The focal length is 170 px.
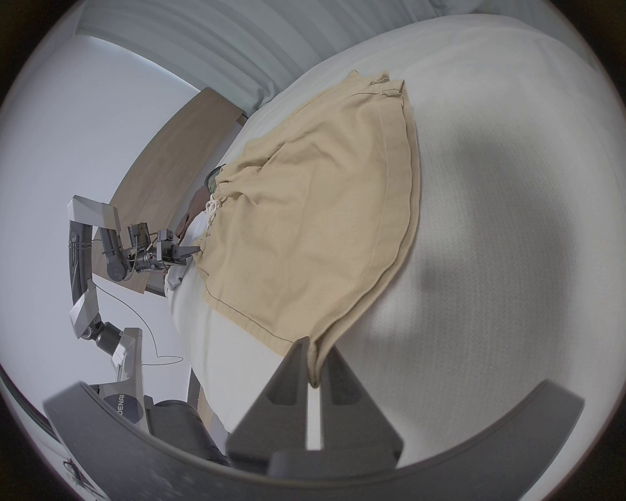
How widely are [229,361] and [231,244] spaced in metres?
0.140

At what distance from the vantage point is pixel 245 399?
0.418 feet

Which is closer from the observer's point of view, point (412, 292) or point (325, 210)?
point (412, 292)

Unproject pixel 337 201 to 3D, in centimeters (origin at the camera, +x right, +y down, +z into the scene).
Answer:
(2.1, -4.0, 13.2)

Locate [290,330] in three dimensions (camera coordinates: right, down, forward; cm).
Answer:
(-1.5, 5.7, 11.5)

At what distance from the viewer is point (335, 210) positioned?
0.131 meters

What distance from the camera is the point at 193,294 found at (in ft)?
1.043

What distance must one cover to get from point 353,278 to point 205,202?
0.579 m

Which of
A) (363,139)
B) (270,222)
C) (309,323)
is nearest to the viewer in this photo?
(309,323)

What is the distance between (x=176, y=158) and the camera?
2.629 feet

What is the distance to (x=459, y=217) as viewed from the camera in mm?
75

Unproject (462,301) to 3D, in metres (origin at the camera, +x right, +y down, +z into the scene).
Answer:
(0.074, 0.024, 0.064)

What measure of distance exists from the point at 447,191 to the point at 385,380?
11.5cm

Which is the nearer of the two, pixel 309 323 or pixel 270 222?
pixel 309 323

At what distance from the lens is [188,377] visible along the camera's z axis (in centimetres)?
86.0

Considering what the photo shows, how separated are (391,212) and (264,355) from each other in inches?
5.99

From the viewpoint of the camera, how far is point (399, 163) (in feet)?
0.344

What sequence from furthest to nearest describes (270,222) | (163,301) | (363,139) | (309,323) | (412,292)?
(163,301), (270,222), (363,139), (309,323), (412,292)

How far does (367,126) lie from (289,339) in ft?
0.621

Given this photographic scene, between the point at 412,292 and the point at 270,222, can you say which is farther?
the point at 270,222

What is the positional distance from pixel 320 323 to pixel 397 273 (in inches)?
2.13

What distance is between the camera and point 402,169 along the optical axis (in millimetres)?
103

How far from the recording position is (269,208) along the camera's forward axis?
0.685 ft
